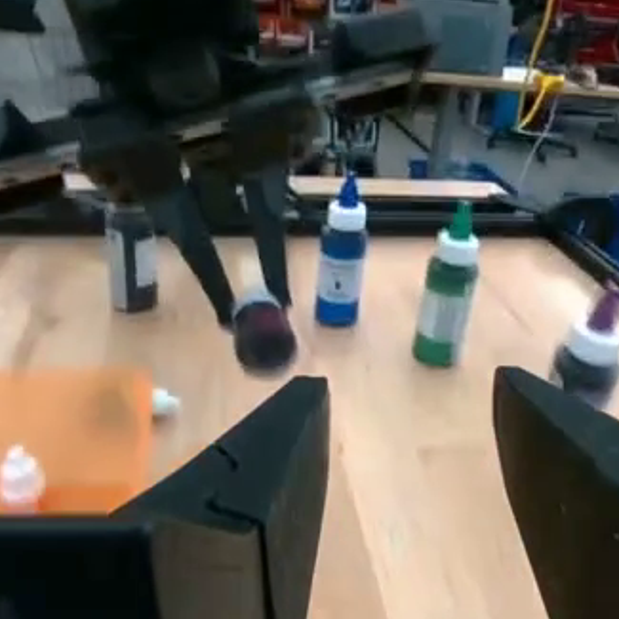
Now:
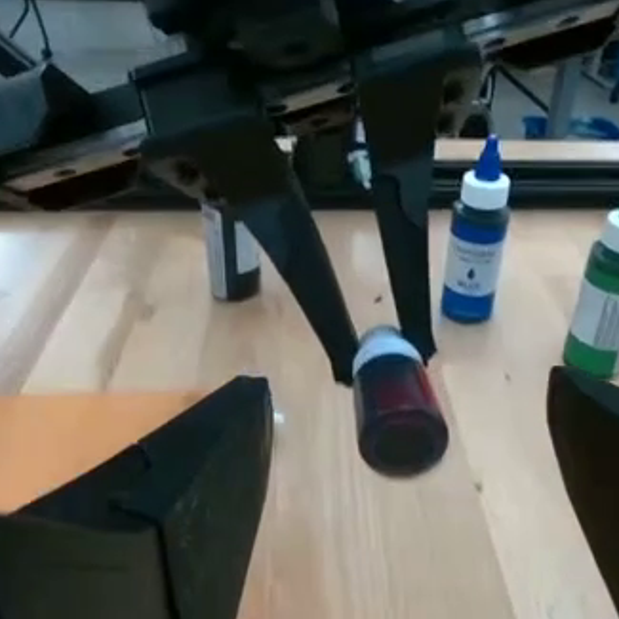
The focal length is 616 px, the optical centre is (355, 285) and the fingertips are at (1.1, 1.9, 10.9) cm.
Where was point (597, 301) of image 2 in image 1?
[433, 303]
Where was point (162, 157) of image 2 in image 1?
[91, 166]
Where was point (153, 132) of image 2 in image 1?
[87, 147]
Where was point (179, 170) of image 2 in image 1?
[104, 175]
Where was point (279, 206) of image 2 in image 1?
[178, 197]
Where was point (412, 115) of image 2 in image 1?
[271, 144]
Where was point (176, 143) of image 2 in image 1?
[105, 155]
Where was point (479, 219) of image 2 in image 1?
[342, 240]
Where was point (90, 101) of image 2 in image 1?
[33, 128]
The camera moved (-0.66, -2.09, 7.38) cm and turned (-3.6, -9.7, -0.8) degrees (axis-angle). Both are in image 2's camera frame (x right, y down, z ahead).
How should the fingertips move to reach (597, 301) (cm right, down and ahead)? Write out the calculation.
Same point in image 1: (433, 303)
Lens distortion: small
Without the rotation = (433, 303) rotated by (3.6, 9.7, 0.8) degrees = (542, 266)
Disparity in x = 542 − 597 = -55 px
Pixels from centre = 542 − 355 = 187 px
Depth = (focal length × move right − pixels from centre × move ahead) / disparity = (616 × (-0.66) − 187 × 7.38) / (-55) = (-406.56 − 1380.06) / (-55) = -1786.62 / (-55) = 32.5 cm
Right of the camera = (x − centre x) × depth / focal length = (597 − 355) × 32.5 / 616 = 12.8 cm
Down from the camera = (y − centre y) × depth / focal length = (301 − 285) × 32.5 / 616 = 0.8 cm
Offset = (right, down, depth) − fingertips = (12.8, 0.8, 32.5) − (1.1, 1.9, 10.9) = (11.7, -1.1, 21.6) cm
Is that point where the fingertips would close? no
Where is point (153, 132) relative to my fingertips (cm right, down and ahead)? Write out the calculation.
Same point in image 1: (87, 147)
Lens distortion: small
Without the rotation = (87, 147) rotated by (3.6, 9.7, 0.8) degrees = (203, 112)
Disparity in x = 203 − 153 = 50 px
Pixels from centre = 203 − 355 = -152 px
Depth = (focal length × move right − pixels from centre × move ahead) / disparity = (616 × (-0.66) − (-152) × 7.38) / 50 = (-406.56 − (-1121.76)) / 50 = 715.2 / 50 = 14.3 cm
Right of the camera = (x − centre x) × depth / focal length = (153 − 355) × 14.3 / 616 = -4.7 cm
Down from the camera = (y − centre y) × depth / focal length = (132 − 285) × 14.3 / 616 = -3.6 cm
Offset = (right, down, depth) − fingertips = (-4.7, -3.6, 14.3) − (1.1, 1.9, 10.9) = (-5.8, -5.5, 3.4) cm
Is that point where the fingertips would close? no
